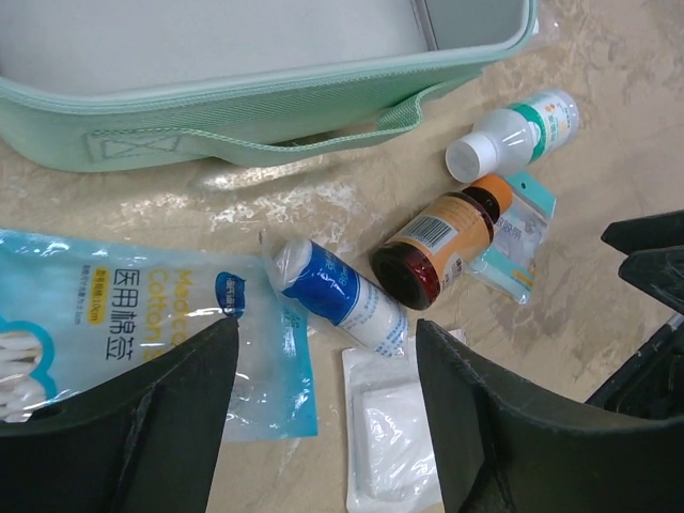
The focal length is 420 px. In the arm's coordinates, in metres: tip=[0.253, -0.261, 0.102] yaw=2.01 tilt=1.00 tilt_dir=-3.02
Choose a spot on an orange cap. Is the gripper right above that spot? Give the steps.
Orange cap: at (495, 184)
Where the gripper would land: (267, 318)
Gap right in the image ≈ 0.142 m
Gap up in the image ≈ 0.083 m
Image right, in the arm's axes = (cos(yaw), sin(yaw)) = (cos(2.01), sin(2.01)) = (-0.425, 0.905)
Image up, in the arm's axes = (-sin(yaw), cos(yaw)) = (-0.905, -0.425)
Move = gap right · image right + gap up · image up = 0.142 · (-0.425, 0.905) + 0.083 · (-0.905, -0.425) = (-0.135, 0.093) m
New position = tip + move = (0.253, -0.261) + (-0.135, 0.093) = (0.118, -0.168) m
Length of the move = √((-0.135)² + 0.093²) = 0.164 m
Lined up (within 0.02 m)? 0.164 ≥ 0.02, so no
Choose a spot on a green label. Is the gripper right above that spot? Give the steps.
Green label: at (530, 114)
Where the gripper would land: (267, 318)
Gap right in the image ≈ 0.162 m
Gap up in the image ≈ 0.129 m
Image right, in the arm's axes = (cos(yaw), sin(yaw)) = (cos(2.01), sin(2.01)) = (-0.425, 0.905)
Image up, in the arm's axes = (-sin(yaw), cos(yaw)) = (-0.905, -0.425)
Move = gap right · image right + gap up · image up = 0.162 · (-0.425, 0.905) + 0.129 · (-0.905, -0.425) = (-0.186, 0.092) m
New position = tip + move = (0.253, -0.261) + (-0.186, 0.092) = (0.067, -0.169) m
Length of the move = √((-0.186)² + 0.092²) = 0.208 m
Lined up (within 0.02 m)? 0.208 ≥ 0.02, so no
